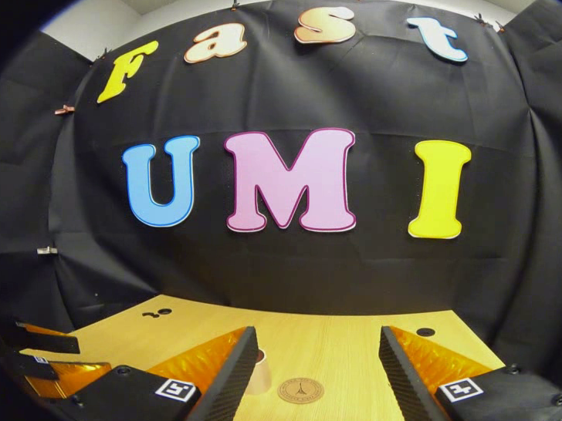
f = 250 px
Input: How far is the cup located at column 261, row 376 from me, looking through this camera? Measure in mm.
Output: 355
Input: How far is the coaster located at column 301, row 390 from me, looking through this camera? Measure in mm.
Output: 353
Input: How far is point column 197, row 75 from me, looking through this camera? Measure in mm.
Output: 679
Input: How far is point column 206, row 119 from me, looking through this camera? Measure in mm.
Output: 679
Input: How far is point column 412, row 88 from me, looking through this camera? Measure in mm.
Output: 577
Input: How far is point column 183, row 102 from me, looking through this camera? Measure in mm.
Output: 688
